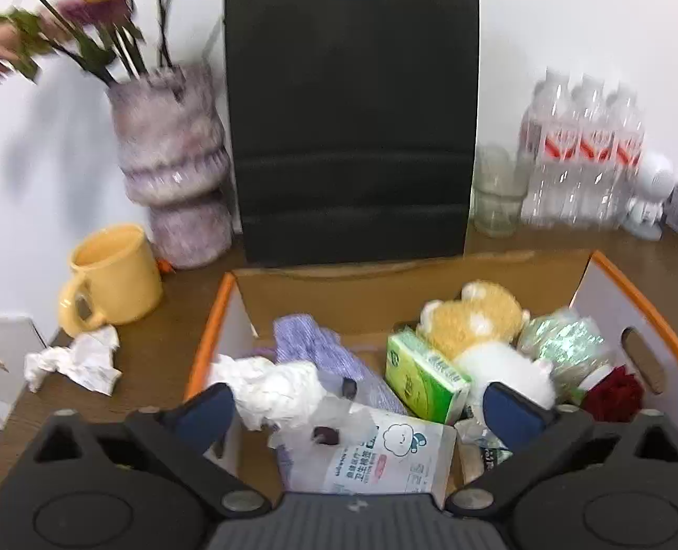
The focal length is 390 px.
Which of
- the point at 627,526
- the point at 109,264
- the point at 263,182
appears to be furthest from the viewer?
the point at 263,182

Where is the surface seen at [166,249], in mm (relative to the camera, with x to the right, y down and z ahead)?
(-214, -34, 457)

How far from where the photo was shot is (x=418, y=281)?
0.322m

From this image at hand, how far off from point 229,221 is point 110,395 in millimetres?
277

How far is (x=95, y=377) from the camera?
0.988 feet

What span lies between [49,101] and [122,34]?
0.911 ft

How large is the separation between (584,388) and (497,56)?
0.421 meters

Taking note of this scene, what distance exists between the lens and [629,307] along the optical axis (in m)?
0.262

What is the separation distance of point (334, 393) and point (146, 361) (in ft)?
0.655

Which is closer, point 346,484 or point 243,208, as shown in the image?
point 346,484

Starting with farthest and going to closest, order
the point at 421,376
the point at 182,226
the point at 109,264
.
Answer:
the point at 182,226 → the point at 109,264 → the point at 421,376

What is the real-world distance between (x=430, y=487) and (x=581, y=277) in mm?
264

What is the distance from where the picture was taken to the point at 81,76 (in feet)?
1.406

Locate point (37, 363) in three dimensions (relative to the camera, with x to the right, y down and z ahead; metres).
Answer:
(-0.302, 0.083, 0.299)

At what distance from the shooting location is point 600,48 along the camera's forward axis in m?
0.402

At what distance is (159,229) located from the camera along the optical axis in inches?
17.52

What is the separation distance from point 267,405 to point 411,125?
0.300 m

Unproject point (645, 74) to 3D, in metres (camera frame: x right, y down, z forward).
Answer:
(0.469, -0.322, 0.411)

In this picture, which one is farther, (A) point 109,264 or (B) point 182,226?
(B) point 182,226

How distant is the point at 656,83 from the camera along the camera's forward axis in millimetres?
415

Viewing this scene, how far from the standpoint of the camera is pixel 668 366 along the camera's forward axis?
209mm

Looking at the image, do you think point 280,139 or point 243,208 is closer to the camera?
point 280,139

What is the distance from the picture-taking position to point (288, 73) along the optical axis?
0.350m
